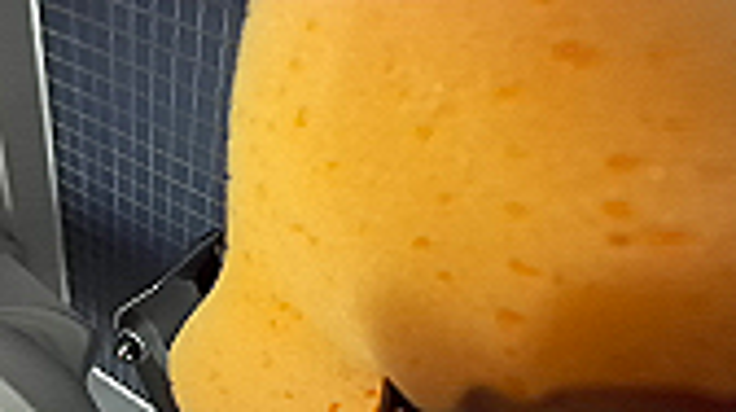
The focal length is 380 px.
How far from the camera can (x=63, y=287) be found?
108.8cm

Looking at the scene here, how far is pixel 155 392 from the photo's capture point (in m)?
0.552

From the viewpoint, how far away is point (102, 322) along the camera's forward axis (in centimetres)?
109.4

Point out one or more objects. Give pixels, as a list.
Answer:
- orange sponge (484, 199)

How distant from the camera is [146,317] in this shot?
53.2cm
